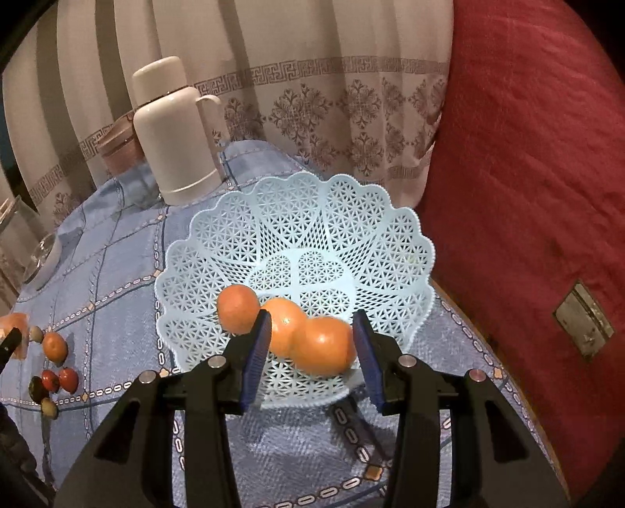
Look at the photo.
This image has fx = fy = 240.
> Assess if the surface at [413, 93] is at a larger distance from the camera than the surface at [243, 311]. Return a boolean.
true
> Is the surface at [497, 276] nearer to the point the photo was taken from than the surface at [498, 382]? Return a boolean.
false
> What distance is the surface at [500, 338] from the camera at? Reply in plain English.
Depth: 68.9 centimetres.
